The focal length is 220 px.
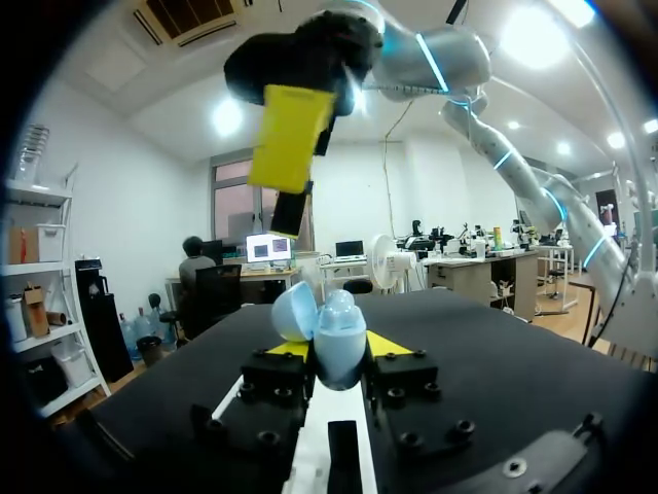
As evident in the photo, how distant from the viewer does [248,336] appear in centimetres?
40.3

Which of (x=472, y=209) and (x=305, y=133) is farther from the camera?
(x=472, y=209)

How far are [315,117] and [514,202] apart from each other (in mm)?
3854

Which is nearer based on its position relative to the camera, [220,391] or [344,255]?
[220,391]

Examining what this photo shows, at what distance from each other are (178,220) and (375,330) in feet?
9.741

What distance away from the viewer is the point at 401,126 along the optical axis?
242.3cm

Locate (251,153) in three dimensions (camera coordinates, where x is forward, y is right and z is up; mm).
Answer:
(2745, -1272, 1426)

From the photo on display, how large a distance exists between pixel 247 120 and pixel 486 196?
11.075 ft

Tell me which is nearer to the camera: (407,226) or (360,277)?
(360,277)

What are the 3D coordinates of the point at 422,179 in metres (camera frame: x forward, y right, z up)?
(2.542, 1.077, 0.931)

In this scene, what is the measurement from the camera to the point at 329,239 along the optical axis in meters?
2.773

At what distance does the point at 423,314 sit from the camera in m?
0.453

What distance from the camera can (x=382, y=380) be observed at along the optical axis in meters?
0.069

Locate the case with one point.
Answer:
(327, 331)

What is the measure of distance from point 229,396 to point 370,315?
0.376 m

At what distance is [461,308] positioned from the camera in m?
0.444

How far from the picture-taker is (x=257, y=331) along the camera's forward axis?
1.409 feet

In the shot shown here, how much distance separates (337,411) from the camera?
173mm
